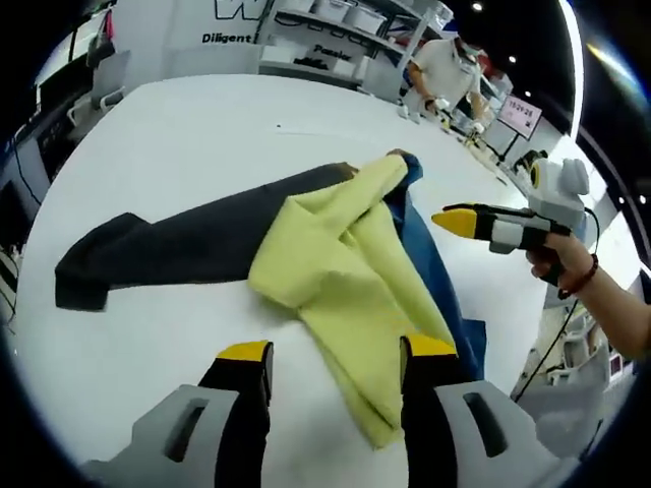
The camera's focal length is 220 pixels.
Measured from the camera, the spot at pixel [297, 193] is 248mm away.
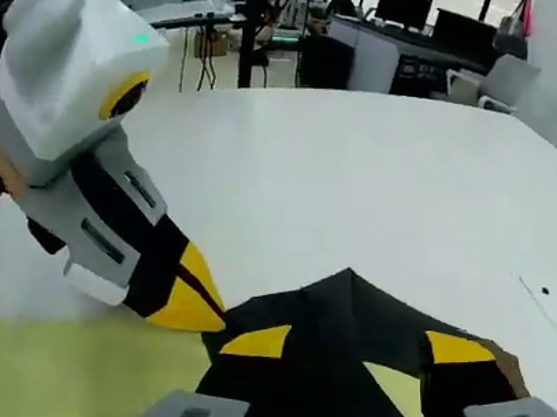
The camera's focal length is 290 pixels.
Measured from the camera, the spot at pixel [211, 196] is 266mm away.
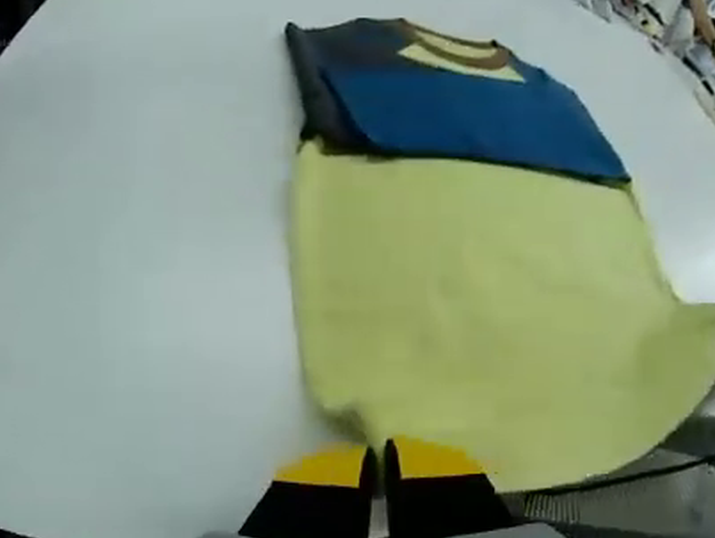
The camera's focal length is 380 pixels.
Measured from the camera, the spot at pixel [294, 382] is 178mm away.
